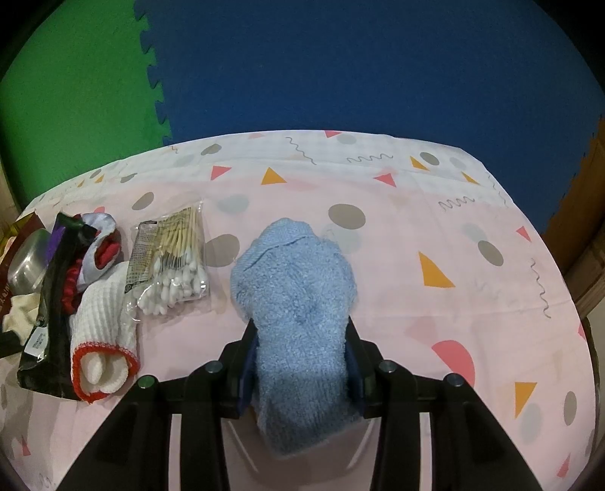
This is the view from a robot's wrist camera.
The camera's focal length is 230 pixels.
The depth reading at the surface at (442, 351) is 110mm.
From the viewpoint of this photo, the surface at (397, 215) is 189mm away.
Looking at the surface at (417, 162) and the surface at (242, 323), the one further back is the surface at (417, 162).
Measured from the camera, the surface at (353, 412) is 79mm away.
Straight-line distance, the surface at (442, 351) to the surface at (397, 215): 123mm.
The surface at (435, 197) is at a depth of 211mm.
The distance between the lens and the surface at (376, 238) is 170mm.
